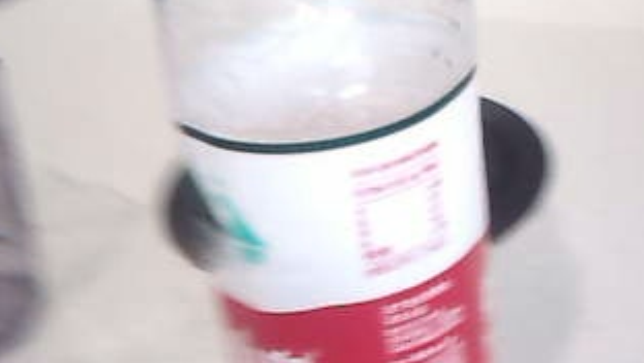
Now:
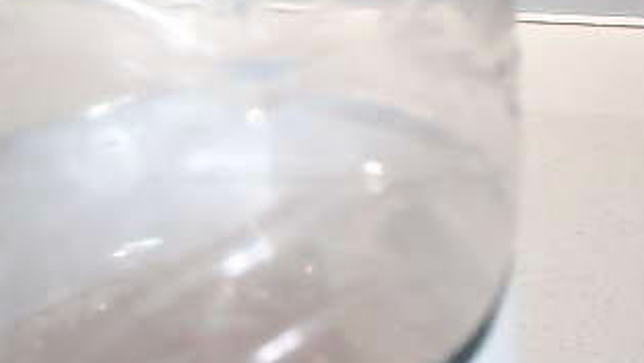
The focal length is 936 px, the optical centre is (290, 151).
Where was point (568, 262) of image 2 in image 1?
[625, 133]
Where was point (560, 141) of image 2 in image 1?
[639, 44]
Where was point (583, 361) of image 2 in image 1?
[620, 197]
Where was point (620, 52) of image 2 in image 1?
out of view
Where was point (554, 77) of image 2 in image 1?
out of view
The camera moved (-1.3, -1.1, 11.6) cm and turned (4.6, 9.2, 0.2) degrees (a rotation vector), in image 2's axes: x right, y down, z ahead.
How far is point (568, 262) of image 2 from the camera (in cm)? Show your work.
In image 1: (625, 133)
Lens distortion: small
Corrected for the turn = (625, 133) rotated by (-4.6, -9.2, -0.2) degrees = (464, 207)
Parallax in x = 464 − 568 = -104 px
Pixels from centre = 464 − 290 = 174 px
Depth = (focal length × move right − pixels from centre × move ahead) ÷ parallax = (936 × (-1.3) − 174 × 11.6) ÷ (-104) = (-1216.8 − 2018.4) ÷ (-104) = -3235.2 ÷ (-104) = 31.1 cm
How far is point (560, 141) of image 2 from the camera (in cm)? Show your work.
In image 1: (639, 44)
Lens distortion: small
Corrected for the turn = (639, 44) rotated by (-4.6, -9.2, -0.2) degrees = (474, 122)
Parallax in x = 474 − 560 = -86 px
Pixels from centre = 474 − 290 = 184 px
Depth = (focal length × move right − pixels from centre × move ahead) ÷ parallax = (936 × (-1.3) − 184 × 11.6) ÷ (-86) = (-1216.8 − 2134.4) ÷ (-86) = -3351.2 ÷ (-86) = 39.0 cm
